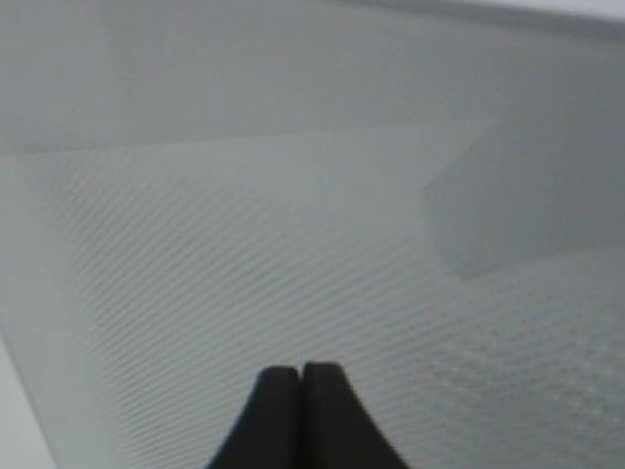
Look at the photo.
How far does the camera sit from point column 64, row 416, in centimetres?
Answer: 26.6 centimetres.
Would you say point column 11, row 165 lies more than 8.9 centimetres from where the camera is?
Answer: Yes.
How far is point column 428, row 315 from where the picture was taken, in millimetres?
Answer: 143 millimetres.
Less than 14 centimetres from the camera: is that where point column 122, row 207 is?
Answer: No.
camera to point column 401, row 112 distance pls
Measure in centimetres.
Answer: 12.2 centimetres.
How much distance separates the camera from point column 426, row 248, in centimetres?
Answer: 13.4 centimetres.
